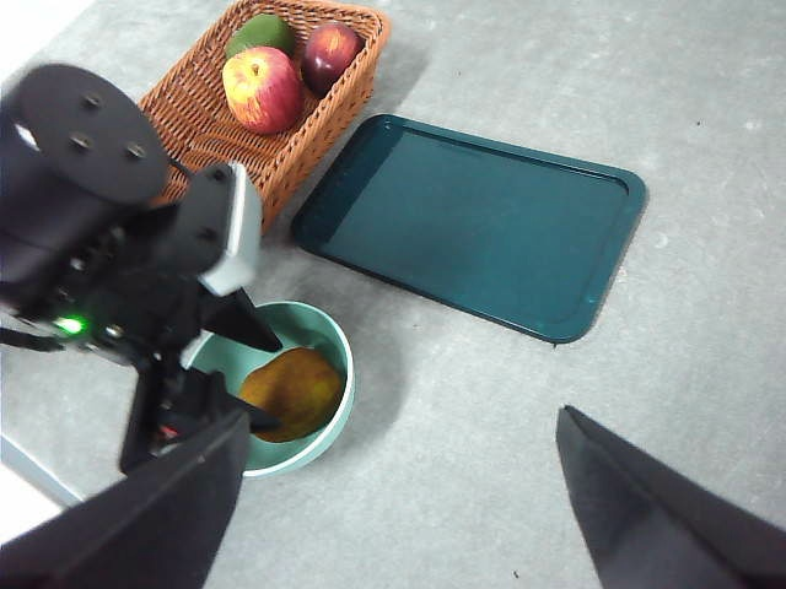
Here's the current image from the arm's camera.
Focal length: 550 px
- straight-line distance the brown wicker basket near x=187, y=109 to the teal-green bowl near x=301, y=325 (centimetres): 30.2
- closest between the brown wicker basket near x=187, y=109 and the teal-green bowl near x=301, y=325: teal-green bowl
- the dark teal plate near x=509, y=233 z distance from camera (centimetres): 44.4
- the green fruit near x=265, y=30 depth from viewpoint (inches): 21.3
